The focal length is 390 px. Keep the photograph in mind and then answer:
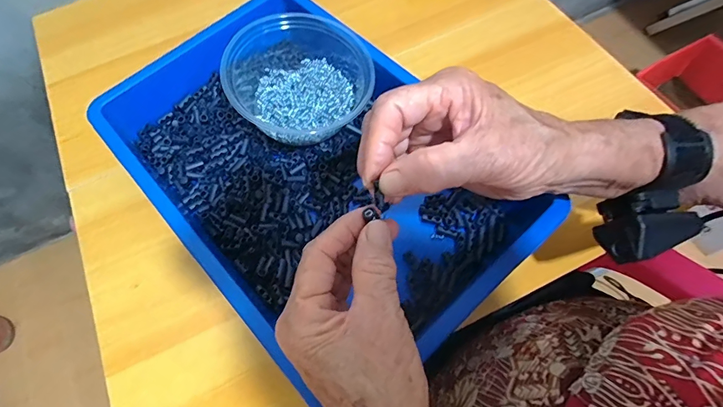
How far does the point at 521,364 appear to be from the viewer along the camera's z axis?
0.310 m

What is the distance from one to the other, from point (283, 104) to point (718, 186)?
35.0 cm

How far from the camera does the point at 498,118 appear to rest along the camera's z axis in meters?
0.215

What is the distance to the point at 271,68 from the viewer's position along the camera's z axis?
40.7cm

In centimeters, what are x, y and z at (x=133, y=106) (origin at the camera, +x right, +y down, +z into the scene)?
(-22.8, -9.7, 38.0)

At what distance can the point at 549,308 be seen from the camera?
37.3 centimetres

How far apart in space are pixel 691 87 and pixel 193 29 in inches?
39.93

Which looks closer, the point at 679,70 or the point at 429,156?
the point at 429,156

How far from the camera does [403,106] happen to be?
0.218m

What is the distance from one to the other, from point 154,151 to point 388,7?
0.350 metres

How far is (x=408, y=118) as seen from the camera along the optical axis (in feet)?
0.727

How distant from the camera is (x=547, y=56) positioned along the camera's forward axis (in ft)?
1.529

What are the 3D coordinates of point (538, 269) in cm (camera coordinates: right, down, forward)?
(15.3, 5.8, 35.0)

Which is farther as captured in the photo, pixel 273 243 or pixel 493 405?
pixel 273 243

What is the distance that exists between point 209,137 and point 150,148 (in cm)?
6.0

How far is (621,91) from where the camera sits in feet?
1.437

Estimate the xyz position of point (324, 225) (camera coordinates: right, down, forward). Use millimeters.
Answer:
(-35, 21, 365)

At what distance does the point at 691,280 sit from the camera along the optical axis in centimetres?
36.2

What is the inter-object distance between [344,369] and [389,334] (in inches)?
1.05

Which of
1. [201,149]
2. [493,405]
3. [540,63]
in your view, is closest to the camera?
[493,405]

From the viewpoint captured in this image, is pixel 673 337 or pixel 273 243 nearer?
pixel 673 337

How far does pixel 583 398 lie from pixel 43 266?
1008mm

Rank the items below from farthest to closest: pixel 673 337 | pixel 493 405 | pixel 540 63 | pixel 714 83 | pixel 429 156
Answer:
pixel 714 83 > pixel 540 63 > pixel 493 405 > pixel 673 337 > pixel 429 156
